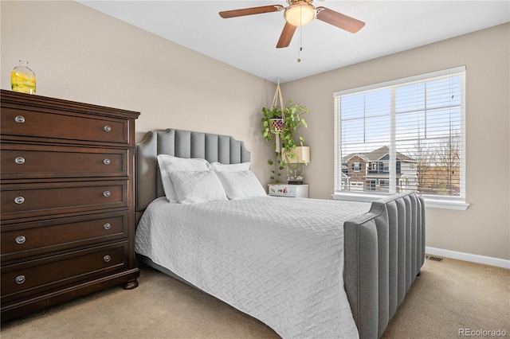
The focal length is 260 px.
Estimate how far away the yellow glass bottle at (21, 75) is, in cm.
185.7
